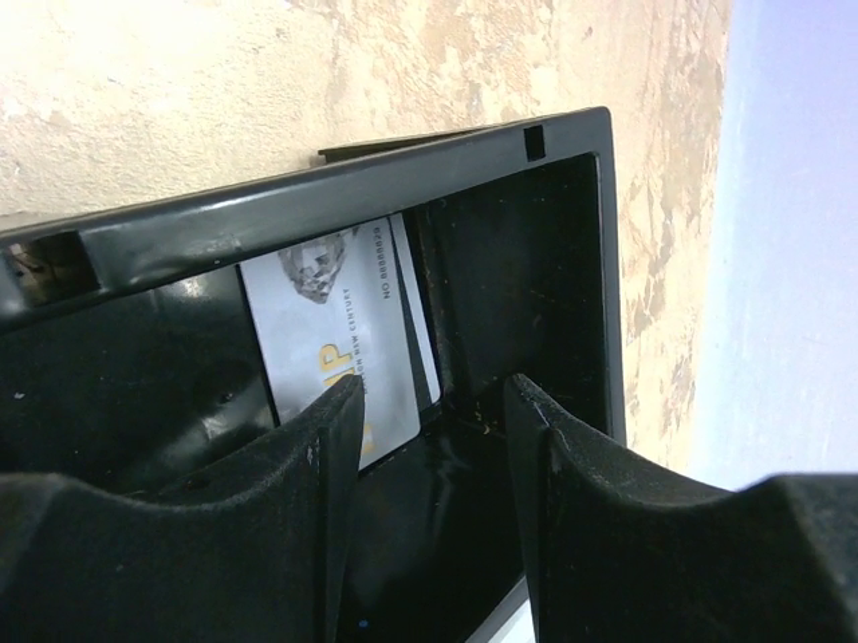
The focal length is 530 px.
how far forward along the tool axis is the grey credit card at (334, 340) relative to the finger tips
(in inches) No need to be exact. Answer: 1 in
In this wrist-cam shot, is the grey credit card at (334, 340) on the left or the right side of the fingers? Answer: left
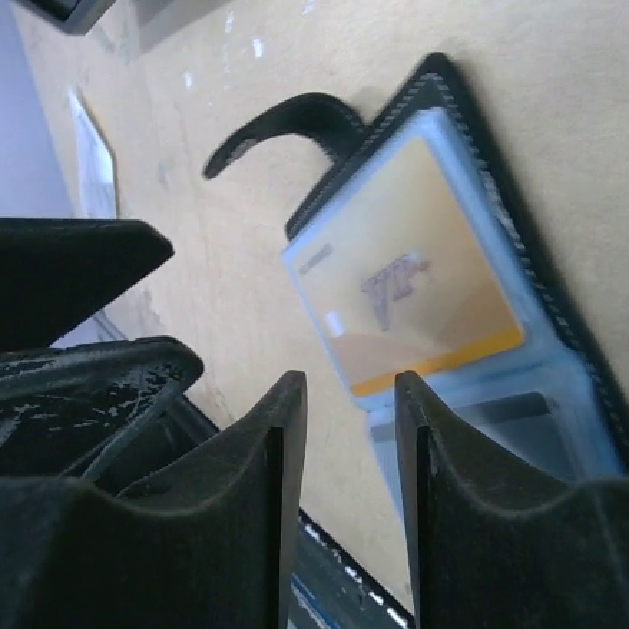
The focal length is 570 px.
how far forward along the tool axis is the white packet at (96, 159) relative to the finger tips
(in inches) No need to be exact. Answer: 11 in
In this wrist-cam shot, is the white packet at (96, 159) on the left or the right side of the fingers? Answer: left
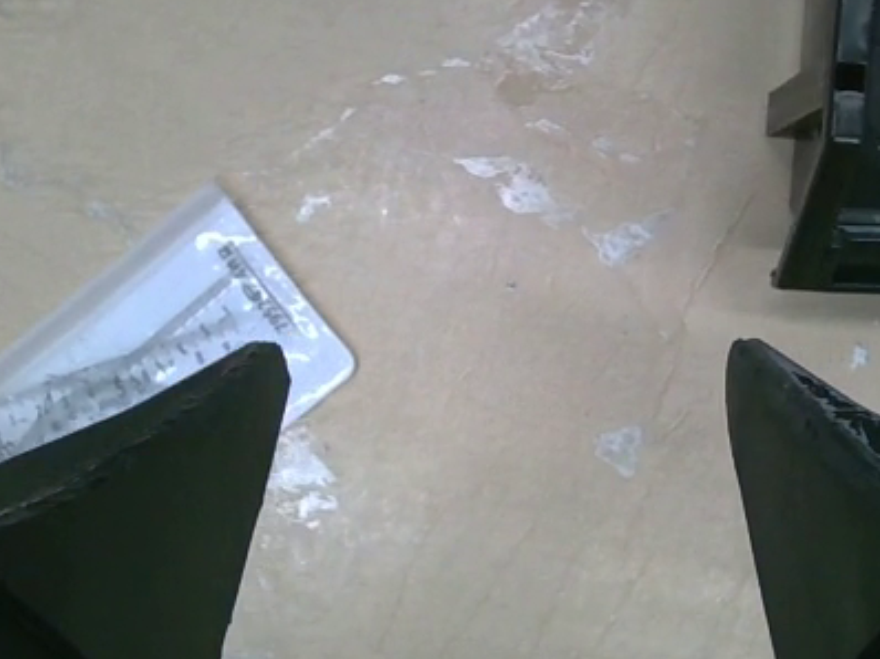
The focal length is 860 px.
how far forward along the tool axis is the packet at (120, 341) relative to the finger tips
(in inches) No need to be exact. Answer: 3 in
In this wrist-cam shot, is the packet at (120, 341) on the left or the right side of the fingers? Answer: left
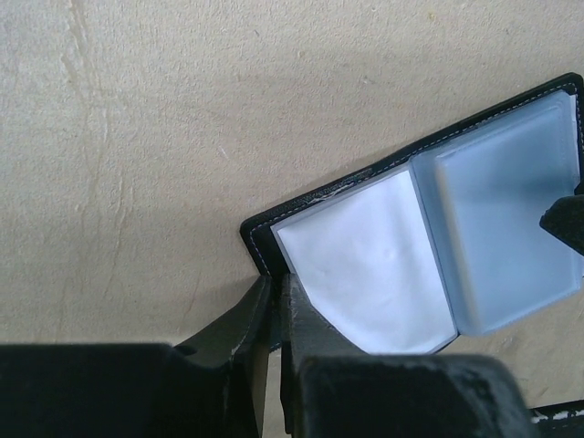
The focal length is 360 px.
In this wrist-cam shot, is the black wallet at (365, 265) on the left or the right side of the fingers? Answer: right
